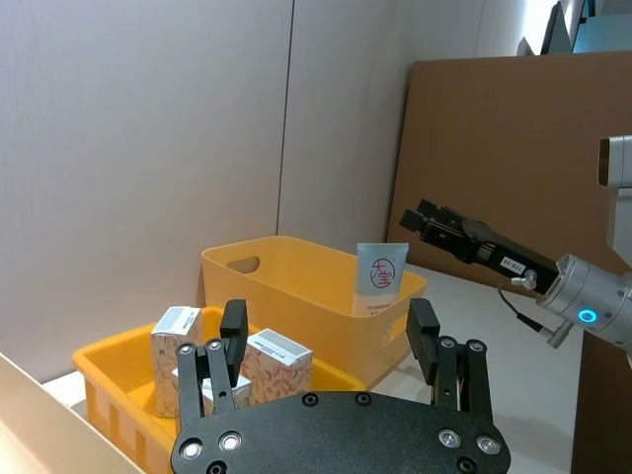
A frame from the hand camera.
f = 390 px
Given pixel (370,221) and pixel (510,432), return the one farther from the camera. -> Pixel (370,221) is further.
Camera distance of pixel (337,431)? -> Looks like 123 mm.
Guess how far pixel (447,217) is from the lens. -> Roughly 426 mm.
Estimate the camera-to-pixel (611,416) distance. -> That's 770 mm.
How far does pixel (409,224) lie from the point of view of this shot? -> Somewhere near 375 mm.
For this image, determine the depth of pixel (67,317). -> I'd say 448 mm.
